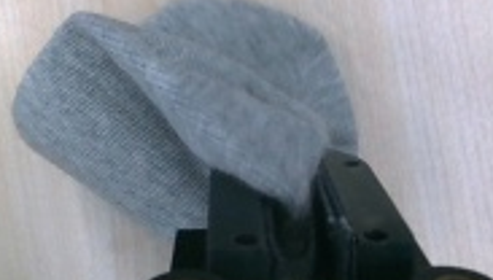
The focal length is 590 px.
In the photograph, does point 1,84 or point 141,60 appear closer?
point 141,60

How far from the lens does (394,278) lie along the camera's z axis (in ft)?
0.25

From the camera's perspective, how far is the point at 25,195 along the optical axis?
0.582 ft

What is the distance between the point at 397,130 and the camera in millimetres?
159

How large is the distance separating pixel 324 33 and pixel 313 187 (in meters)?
0.07

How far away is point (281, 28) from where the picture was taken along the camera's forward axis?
0.16 meters

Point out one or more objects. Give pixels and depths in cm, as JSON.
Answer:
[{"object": "grey sock", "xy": [189, 111], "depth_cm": 11.3}]

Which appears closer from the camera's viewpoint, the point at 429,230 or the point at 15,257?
the point at 429,230

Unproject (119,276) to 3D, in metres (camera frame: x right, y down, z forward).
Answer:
(-0.038, 0.041, 0.174)

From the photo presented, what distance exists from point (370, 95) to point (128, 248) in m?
0.08

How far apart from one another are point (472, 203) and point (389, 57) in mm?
45

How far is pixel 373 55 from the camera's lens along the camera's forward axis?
6.27 inches

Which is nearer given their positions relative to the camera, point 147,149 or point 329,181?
point 329,181

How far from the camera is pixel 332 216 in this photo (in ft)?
0.29

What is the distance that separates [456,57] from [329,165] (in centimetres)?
6.5

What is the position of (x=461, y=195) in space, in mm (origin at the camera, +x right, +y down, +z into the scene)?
(57, 15, 157)

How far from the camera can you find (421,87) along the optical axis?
158 millimetres

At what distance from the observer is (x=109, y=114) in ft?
0.45
